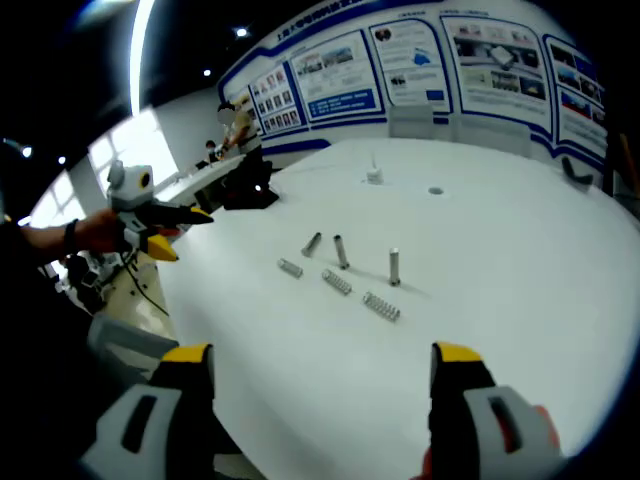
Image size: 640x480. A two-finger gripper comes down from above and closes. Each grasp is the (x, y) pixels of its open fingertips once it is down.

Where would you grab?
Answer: [[299, 246], [321, 251]]

